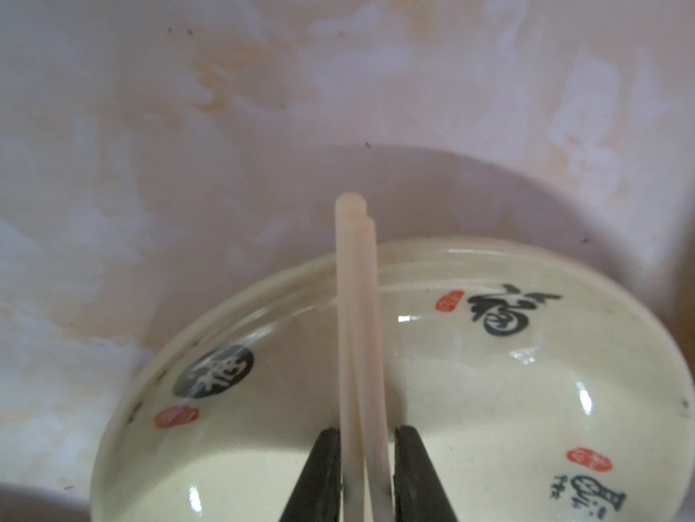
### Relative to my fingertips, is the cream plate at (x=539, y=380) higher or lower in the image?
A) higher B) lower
A)

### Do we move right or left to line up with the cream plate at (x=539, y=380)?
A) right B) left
A)

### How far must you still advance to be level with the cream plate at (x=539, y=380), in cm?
0.9 cm

